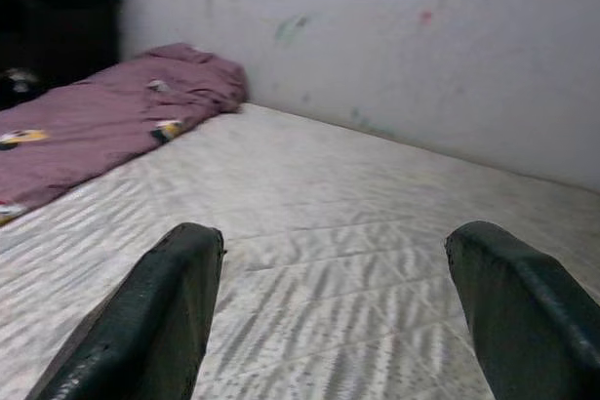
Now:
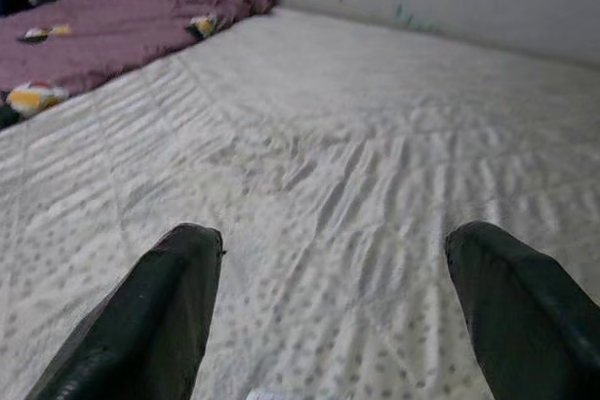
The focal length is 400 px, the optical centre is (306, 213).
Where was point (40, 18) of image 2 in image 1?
[17, 120]
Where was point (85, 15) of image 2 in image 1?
[60, 117]
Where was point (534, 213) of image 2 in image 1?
[427, 350]
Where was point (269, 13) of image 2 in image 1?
[236, 111]
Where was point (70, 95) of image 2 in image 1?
[27, 210]
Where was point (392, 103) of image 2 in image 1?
[326, 220]
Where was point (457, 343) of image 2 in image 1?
out of view
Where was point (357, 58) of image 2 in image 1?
[307, 165]
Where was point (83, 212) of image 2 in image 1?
[6, 350]
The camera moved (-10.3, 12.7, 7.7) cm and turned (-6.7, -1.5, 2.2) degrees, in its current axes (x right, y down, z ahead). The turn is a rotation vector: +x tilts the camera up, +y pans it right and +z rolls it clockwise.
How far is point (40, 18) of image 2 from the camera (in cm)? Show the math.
In image 1: (17, 120)
Lens distortion: small
Without the rotation = (17, 120) rotated by (6.7, 1.5, -2.2) degrees = (19, 83)
Disparity in y = 83 - 18 = 65 px
Pixels from centre = 83 - 213 = -130 px
Depth = (focal length * move down - pixels from centre * move ahead) / disparity = (400 * 12.7 - (-130) * 7.7) / 65 = (5080 - (-1001)) / 65 = 6081 / 65 = 93.6 cm
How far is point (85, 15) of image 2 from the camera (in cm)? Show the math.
In image 1: (60, 117)
Lens distortion: small
Without the rotation = (60, 117) rotated by (6.7, 1.5, -2.2) degrees = (62, 78)
Disparity in y = 78 - 15 = 63 px
Pixels from centre = 78 - 213 = -135 px
Depth = (focal length * move down - pixels from centre * move ahead) / disparity = (400 * 12.7 - (-135) * 7.7) / 63 = (5080 - (-1039.5)) / 63 = 6119.5 / 63 = 97.1 cm
